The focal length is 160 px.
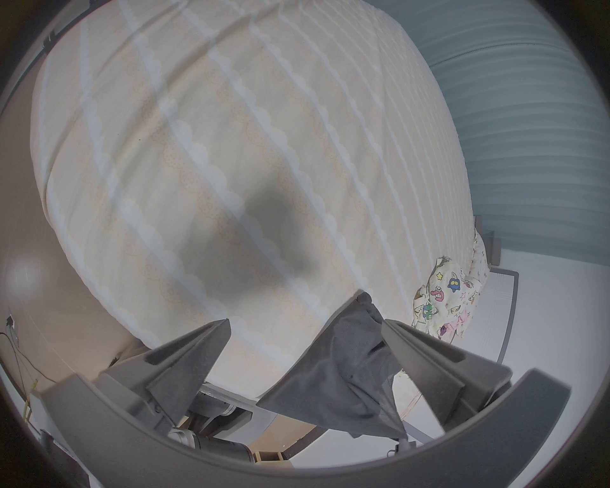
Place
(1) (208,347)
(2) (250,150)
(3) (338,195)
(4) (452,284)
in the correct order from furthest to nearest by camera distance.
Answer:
1. (4) (452,284)
2. (3) (338,195)
3. (2) (250,150)
4. (1) (208,347)

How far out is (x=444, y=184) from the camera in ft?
1.411

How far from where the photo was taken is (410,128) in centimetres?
29.1

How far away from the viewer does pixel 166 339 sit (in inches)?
4.59

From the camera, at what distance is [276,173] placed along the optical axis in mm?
157

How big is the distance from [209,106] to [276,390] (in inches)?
13.13

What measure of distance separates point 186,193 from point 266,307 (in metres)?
0.133

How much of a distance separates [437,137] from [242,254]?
0.689 m

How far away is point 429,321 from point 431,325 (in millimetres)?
14

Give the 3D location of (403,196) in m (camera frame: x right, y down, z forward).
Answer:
(0.190, -0.091, 0.281)

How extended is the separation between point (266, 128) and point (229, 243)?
121 millimetres

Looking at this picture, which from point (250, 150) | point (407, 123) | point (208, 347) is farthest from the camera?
point (407, 123)

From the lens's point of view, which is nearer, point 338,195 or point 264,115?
point 264,115

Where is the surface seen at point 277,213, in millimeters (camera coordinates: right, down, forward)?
(-26, -31, 162)

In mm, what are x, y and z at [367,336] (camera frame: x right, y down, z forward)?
(96, 140, 220)

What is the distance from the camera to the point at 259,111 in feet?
0.453

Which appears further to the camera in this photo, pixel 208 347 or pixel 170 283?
pixel 170 283

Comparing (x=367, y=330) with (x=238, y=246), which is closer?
(x=238, y=246)

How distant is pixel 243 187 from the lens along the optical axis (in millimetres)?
142

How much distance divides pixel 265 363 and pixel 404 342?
0.566 ft

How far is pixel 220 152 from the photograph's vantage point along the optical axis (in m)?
0.127

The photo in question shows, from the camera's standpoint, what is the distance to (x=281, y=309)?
17.5 centimetres

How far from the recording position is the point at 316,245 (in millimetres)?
190
